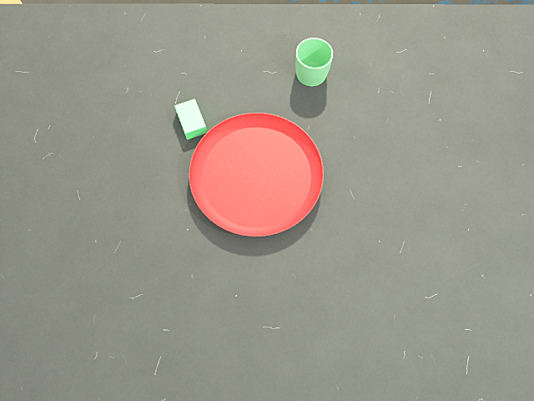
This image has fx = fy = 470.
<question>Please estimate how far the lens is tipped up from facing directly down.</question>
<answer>20°.</answer>
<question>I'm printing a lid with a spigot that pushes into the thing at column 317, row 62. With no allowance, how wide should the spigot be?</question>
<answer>4.4 cm.</answer>
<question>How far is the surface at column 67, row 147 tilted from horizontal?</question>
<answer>0°.</answer>
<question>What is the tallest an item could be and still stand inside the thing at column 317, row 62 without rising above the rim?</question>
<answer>4.1 cm.</answer>
